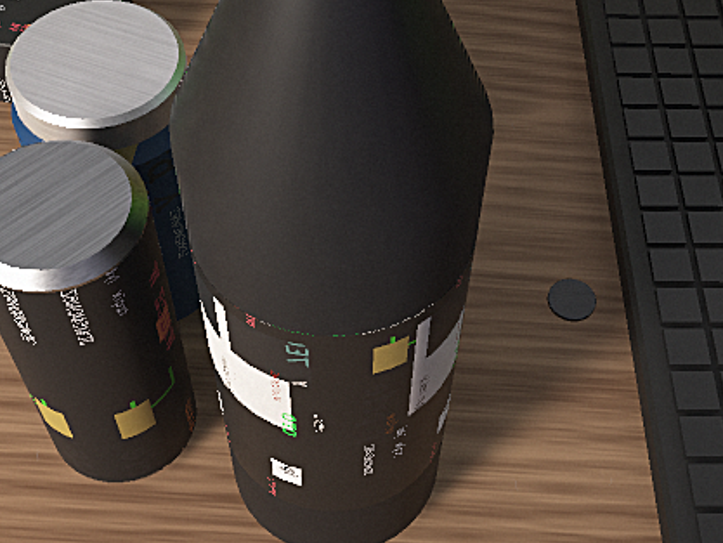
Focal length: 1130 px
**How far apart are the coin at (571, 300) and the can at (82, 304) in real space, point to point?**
around 217 millimeters

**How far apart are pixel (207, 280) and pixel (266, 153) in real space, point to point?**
around 58 millimeters

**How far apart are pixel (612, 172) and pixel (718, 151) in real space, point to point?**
around 48 millimeters

